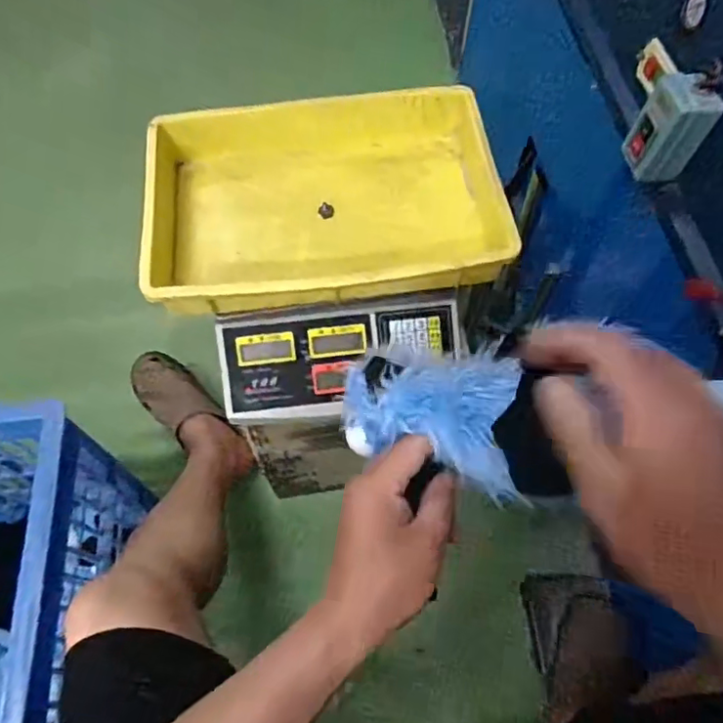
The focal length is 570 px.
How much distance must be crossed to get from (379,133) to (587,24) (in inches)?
13.86

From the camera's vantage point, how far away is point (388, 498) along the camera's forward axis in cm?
33.9

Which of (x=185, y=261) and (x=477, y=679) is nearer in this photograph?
(x=185, y=261)

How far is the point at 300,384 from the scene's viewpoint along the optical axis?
0.617 meters

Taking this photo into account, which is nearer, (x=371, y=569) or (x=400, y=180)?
(x=371, y=569)

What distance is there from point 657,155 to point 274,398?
1.655 ft

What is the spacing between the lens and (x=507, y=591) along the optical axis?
2.869ft

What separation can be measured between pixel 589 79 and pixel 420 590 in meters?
0.747

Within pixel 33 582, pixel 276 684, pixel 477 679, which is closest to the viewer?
pixel 276 684

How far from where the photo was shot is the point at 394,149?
0.675 metres

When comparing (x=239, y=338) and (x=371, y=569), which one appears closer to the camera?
(x=371, y=569)

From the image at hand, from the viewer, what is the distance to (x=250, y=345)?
0.610 meters

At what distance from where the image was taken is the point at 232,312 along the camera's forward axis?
56.1 cm

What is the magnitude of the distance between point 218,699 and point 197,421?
671 millimetres

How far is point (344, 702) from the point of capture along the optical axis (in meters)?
0.868

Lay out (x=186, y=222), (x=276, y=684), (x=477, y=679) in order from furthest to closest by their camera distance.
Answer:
(x=477, y=679)
(x=186, y=222)
(x=276, y=684)

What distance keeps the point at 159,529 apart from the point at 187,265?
1.029 feet

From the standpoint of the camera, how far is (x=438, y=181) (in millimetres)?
663

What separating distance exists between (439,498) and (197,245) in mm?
406

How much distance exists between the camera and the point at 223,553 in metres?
0.712

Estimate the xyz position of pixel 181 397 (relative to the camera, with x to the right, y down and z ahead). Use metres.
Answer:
(-0.332, 0.066, 1.044)

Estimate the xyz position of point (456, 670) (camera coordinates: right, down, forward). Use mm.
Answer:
(145, 472, 863)

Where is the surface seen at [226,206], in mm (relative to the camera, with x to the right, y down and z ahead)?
(-153, -175, 638)
